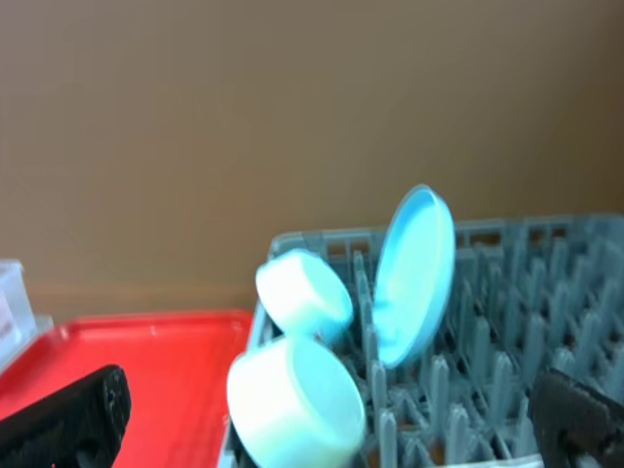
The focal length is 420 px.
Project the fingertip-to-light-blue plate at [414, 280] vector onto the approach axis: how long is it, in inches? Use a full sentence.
The fingertips would draw even with the light-blue plate after a forward move of 13.2 in.
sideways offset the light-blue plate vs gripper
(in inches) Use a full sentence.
Seen from the wrist camera, the light-blue plate is offset from the fingertips by 3.6 in right.
